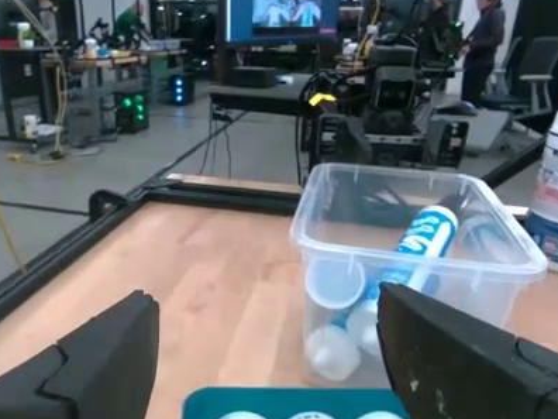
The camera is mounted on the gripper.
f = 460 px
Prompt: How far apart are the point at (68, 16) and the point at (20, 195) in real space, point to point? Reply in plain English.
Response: 2.53 m or so.

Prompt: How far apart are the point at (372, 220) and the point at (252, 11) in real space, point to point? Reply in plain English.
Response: 0.98 m or so.

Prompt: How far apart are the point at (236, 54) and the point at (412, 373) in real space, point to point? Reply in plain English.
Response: 1.40 m or so.

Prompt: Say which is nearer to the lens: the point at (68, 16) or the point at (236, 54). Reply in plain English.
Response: Looks like the point at (236, 54).

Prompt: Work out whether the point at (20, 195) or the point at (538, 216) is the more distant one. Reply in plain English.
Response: That would be the point at (20, 195).

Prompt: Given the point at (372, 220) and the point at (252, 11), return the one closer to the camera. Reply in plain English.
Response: Pretty sure it's the point at (372, 220).

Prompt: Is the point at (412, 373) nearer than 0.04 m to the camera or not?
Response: no

